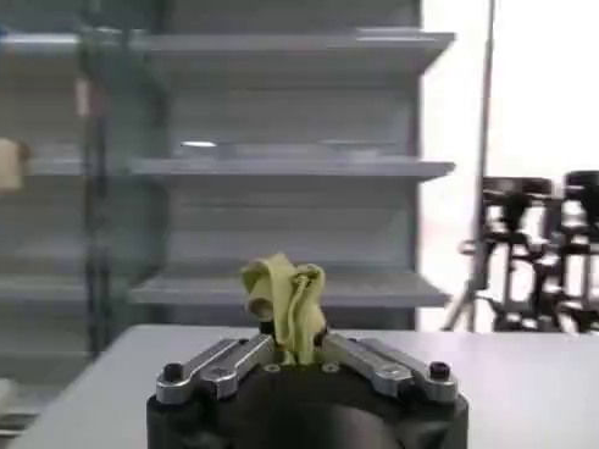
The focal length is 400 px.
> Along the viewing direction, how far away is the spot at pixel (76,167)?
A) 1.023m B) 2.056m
A
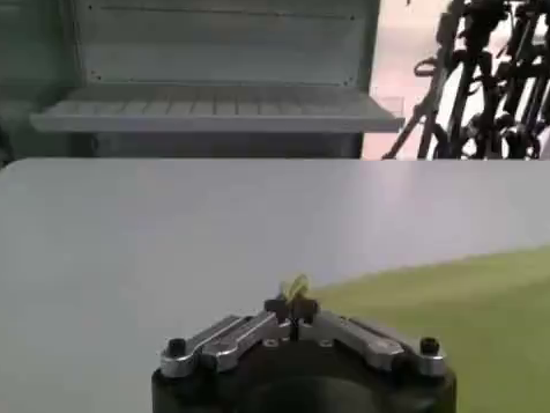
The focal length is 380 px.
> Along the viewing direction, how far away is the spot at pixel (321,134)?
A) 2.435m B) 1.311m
B
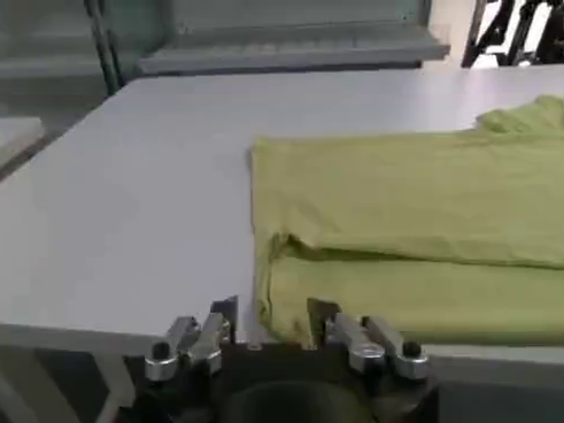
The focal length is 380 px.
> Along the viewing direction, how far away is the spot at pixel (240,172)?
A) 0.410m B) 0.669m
A
